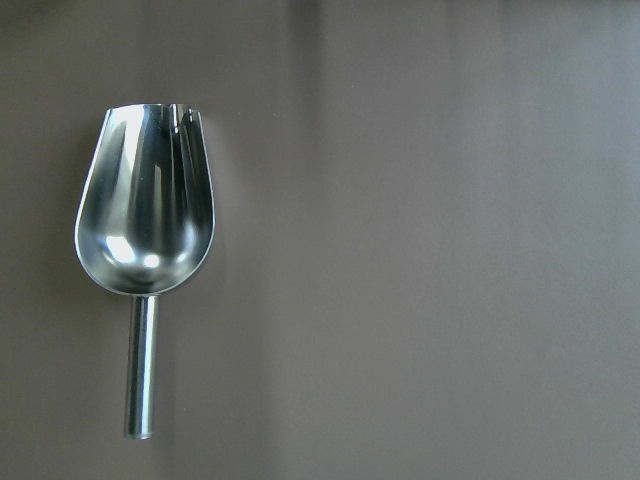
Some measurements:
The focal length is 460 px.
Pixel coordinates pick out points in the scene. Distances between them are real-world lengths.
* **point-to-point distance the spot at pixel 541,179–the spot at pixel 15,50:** 420 mm.
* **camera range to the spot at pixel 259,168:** 358 mm.
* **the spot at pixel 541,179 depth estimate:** 356 mm.
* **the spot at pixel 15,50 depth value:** 358 mm.
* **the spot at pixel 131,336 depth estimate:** 338 mm.
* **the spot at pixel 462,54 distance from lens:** 355 mm.
